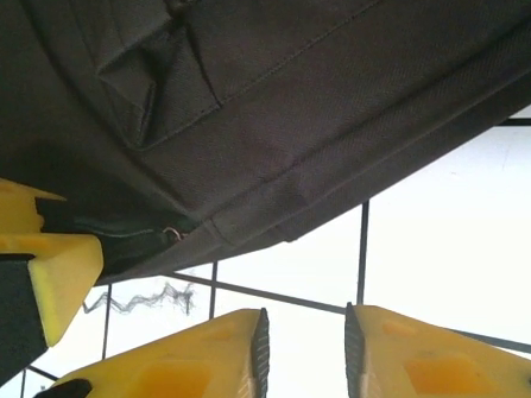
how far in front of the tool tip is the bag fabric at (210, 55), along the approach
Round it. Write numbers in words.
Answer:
Thirteen centimetres.
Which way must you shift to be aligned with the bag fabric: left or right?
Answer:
Left.
